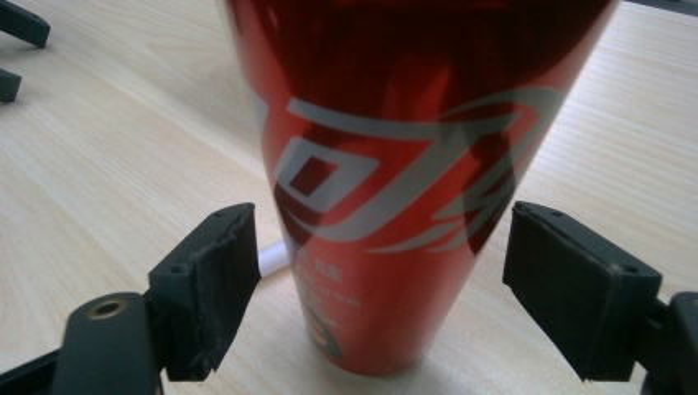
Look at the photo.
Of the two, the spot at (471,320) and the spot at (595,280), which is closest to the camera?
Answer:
spot at (595,280)
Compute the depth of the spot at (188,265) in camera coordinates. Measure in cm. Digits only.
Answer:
6.6
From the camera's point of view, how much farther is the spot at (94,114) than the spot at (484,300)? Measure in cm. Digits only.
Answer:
8.3
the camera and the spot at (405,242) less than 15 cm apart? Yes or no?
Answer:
yes
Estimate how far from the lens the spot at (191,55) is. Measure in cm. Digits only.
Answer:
29.5
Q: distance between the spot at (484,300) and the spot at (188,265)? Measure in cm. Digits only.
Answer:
13.7
